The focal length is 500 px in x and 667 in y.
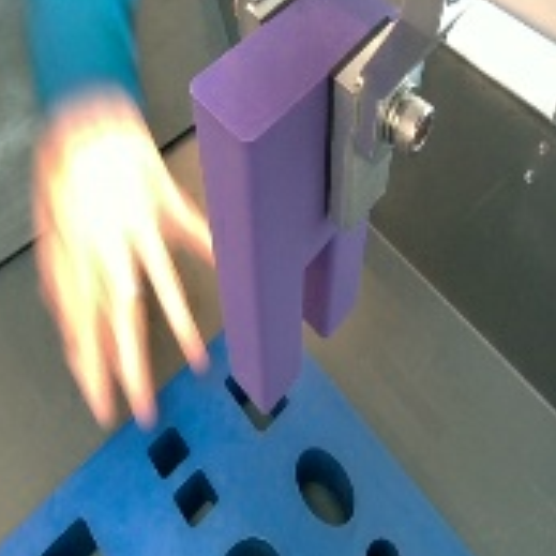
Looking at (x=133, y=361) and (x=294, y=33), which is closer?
(x=294, y=33)

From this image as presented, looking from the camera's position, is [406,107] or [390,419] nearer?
[406,107]

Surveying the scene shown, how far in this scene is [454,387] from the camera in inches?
16.53

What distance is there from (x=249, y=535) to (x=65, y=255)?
196mm

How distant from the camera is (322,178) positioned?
0.434 ft

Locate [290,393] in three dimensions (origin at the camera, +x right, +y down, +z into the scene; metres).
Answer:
(0.010, 0.063, 0.364)

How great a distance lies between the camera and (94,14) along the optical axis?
15.93 inches

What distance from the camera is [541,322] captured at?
39.5 cm

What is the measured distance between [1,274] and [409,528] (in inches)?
15.73

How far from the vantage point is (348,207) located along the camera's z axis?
5.28 inches

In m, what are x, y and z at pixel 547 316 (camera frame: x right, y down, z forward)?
(0.214, 0.023, 0.390)

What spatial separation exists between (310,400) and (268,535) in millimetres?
76

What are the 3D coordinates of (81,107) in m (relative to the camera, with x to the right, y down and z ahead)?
(-0.152, -0.099, 0.391)

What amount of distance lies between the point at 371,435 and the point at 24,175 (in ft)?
1.184

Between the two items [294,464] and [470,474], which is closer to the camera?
[294,464]

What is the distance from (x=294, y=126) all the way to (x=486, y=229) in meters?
0.340

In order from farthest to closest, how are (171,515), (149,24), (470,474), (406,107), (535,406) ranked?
(149,24) → (535,406) → (470,474) → (171,515) → (406,107)

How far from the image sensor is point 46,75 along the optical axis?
406 mm

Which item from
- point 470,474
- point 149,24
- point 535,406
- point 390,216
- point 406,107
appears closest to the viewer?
point 406,107

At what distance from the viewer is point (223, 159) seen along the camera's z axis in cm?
11.5

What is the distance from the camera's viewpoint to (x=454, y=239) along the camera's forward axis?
1.424ft

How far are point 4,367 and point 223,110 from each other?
1.311 ft

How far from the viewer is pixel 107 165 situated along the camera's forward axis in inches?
14.66
